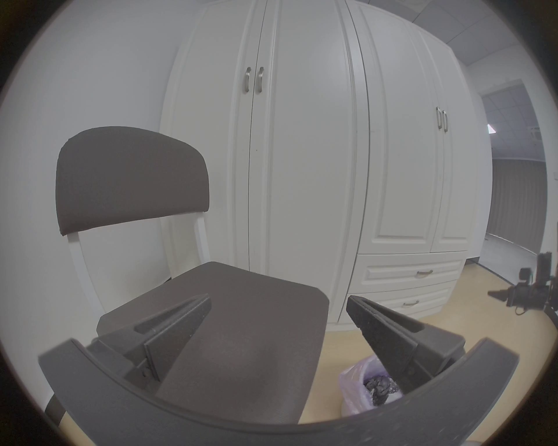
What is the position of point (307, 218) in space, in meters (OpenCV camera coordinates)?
(0.097, -0.019, 0.497)

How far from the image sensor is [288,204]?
0.491 metres

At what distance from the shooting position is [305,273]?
0.546 meters

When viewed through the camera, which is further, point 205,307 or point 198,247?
point 198,247

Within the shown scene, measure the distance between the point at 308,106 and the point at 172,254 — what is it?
0.768 metres

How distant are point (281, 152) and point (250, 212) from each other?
0.735 ft

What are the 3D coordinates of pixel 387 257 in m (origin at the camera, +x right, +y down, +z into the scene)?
(0.433, 0.134, 0.509)

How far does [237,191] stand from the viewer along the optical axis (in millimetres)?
490

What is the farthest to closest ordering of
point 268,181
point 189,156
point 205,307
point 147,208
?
point 268,181, point 189,156, point 147,208, point 205,307

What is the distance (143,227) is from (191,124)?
552 millimetres

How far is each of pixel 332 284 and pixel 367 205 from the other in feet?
1.073

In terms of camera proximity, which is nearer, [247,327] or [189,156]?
[247,327]

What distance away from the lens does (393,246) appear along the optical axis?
499 mm

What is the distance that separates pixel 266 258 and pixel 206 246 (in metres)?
0.216

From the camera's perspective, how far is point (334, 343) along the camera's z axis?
0.559m

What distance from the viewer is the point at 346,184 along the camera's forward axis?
0.462 m

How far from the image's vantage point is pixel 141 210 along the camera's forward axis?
0.246m

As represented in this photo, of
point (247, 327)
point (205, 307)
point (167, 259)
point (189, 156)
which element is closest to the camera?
point (205, 307)

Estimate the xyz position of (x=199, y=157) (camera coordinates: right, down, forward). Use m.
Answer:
(-0.229, -0.192, 0.384)

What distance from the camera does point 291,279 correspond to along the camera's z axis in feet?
1.825

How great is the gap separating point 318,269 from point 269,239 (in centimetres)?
21.3

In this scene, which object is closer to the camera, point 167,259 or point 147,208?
point 147,208

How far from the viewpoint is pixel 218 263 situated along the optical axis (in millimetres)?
433
